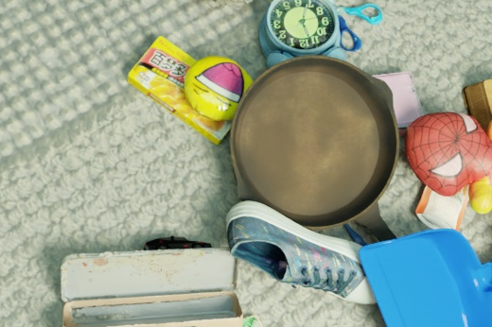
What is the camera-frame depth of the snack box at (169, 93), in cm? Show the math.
Edges: (135, 63), (229, 131)
Physical size across the line of sight ~ 15.7 cm
Size in pixels = sqrt((229 - 135)**2 + (131 - 63)**2) = 116 px
Focal length ~ 870 px
Distance = focal length * physical size / size in pixels = 870 * 15.7 / 116 = 117.8 cm
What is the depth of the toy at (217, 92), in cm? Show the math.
Edges: (229, 58), (201, 114)
Physical size across the line of sight ~ 8.3 cm
Size in pixels = sqrt((229 - 201)**2 + (114 - 58)**2) = 63 px
Distance = focal length * physical size / size in pixels = 870 * 8.3 / 63 = 114.6 cm
